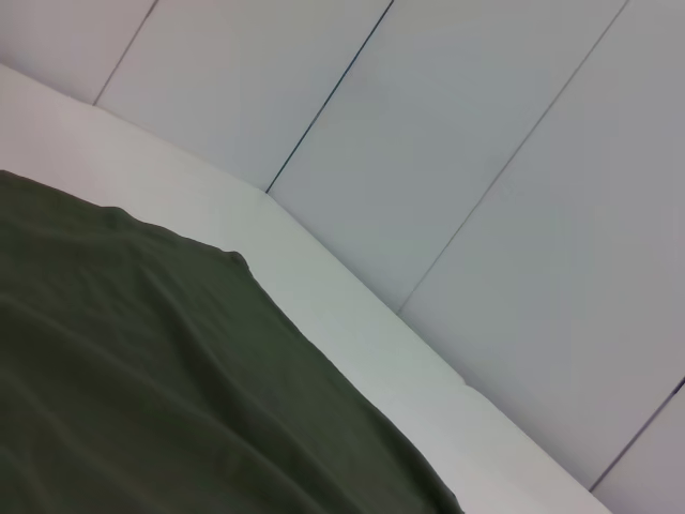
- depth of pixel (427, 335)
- around 105.4 cm
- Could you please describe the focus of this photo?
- Somewhat soft, with little fine detail.
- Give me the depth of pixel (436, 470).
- around 56.7 cm
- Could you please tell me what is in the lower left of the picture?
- It is a piece of dark green fabric.
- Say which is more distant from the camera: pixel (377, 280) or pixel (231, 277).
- pixel (377, 280)
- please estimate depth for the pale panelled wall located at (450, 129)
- around 111.6 cm
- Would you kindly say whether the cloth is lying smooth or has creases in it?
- The cloth is draped loosely, with soft creases and folds.
